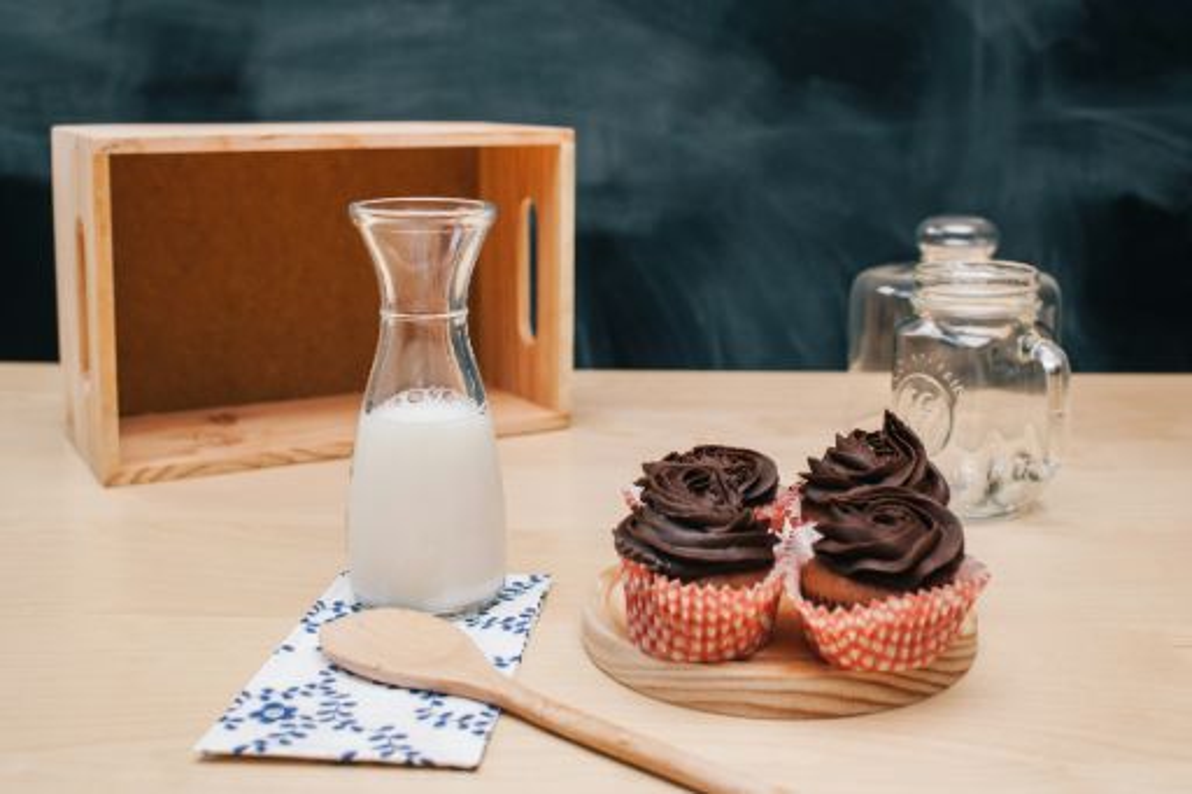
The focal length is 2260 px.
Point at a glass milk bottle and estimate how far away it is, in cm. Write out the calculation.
Pixel: (427, 417)
Edge pixels: (422, 199), (427, 608)
Span in pixels = √((427 − 422)² + (608 − 199)²) = 409 px
Actual span ≈ 17.4 cm
Distance = focal length × actual span ÷ span in pixels = 2260 × 17.4 ÷ 409 = 96.1 cm
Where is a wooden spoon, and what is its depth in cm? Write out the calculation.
Pixel: (478, 681)
Edge pixels: (324, 625), (776, 788)
Span in pixels = √((776 − 324)² + (788 − 625)²) = 480 px
Actual span ≈ 18.9 cm
Distance = focal length × actual span ÷ span in pixels = 2260 × 18.9 ÷ 480 = 89.0 cm
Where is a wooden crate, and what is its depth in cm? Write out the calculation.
Pixel: (287, 282)
Edge pixels: (59, 320), (571, 236)
Span in pixels = √((571 − 59)² + (320 − 236)²) = 519 px
Actual span ≈ 32.4 cm
Distance = focal length × actual span ÷ span in pixels = 2260 × 32.4 ÷ 519 = 141.1 cm
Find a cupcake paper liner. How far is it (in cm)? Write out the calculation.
Pixel: (883, 618)
Edge pixels: (795, 608), (962, 625)
Span in pixels = √((962 − 795)² + (625 − 608)²) = 168 px
Actual span ≈ 6.5 cm
Distance = focal length × actual span ÷ span in pixels = 2260 × 6.5 ÷ 168 = 87.4 cm
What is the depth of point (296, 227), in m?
1.44
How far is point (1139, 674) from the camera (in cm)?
91.9
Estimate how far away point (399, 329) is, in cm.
96.3
